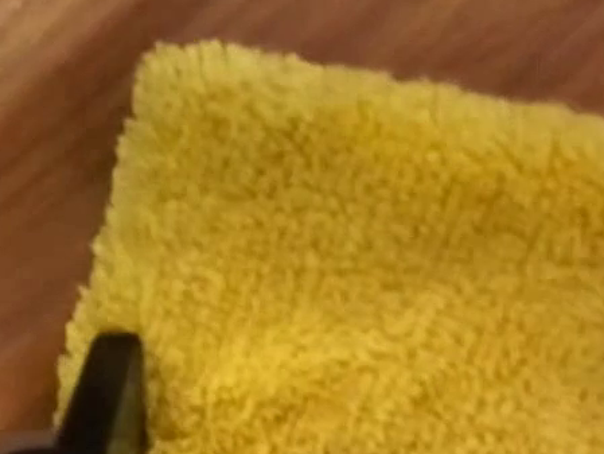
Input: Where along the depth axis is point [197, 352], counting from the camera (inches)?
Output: ~5.9 in.
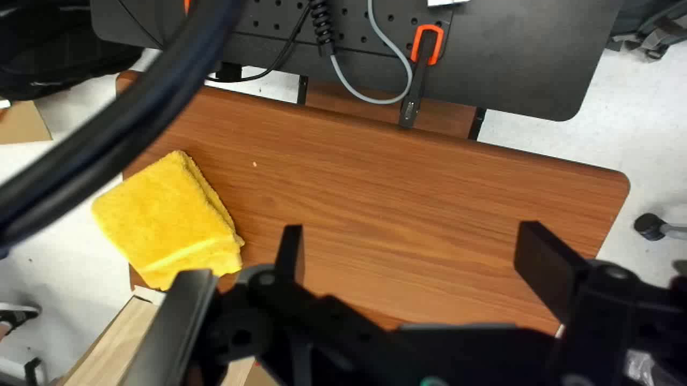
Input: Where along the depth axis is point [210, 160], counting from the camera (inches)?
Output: ~19.2 in.
